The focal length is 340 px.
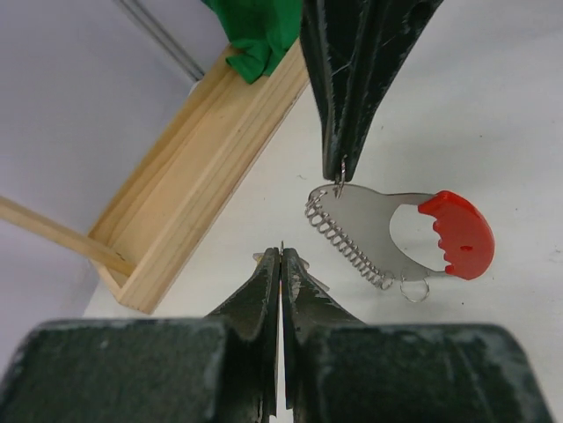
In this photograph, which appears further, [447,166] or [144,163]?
[144,163]

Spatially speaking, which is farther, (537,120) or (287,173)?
(287,173)

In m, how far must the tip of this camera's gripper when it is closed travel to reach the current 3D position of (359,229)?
0.070

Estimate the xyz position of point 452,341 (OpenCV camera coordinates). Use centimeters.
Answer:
(1.6, 1.2, 3.2)

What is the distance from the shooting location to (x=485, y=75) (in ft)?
1.147

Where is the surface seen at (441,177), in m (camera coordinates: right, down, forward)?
(0.143, -0.031, 0.318)

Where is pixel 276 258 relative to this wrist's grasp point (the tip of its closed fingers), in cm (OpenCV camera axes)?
(-0.2, -0.1, -1.9)

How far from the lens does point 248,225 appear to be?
0.440 m

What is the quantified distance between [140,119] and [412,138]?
0.589 meters

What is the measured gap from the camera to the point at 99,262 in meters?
0.489

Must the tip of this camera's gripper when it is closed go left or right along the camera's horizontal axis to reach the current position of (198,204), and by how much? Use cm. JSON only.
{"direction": "left", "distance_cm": 11.6}

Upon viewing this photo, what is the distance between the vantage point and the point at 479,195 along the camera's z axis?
28.9 centimetres

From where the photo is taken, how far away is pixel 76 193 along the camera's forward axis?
0.604m

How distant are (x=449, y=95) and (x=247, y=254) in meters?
0.285

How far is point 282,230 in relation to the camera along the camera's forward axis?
40.0 cm

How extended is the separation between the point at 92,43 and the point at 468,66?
669 mm

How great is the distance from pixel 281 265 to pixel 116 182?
0.642 m

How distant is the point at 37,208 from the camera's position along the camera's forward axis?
1.816 ft

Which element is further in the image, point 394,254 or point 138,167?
point 138,167

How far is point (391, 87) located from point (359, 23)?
1.093 feet

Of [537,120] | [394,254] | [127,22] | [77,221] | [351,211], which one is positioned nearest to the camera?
[351,211]

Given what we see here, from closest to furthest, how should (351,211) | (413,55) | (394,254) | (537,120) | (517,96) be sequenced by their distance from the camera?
(351,211), (394,254), (537,120), (517,96), (413,55)

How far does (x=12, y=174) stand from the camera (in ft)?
1.744

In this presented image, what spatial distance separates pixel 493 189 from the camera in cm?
28.4

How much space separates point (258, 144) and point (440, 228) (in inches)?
14.18

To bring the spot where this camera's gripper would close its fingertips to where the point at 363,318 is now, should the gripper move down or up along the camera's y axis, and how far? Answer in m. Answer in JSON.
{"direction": "down", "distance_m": 0.072}

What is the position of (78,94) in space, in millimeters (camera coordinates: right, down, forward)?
(-385, -214, 628)
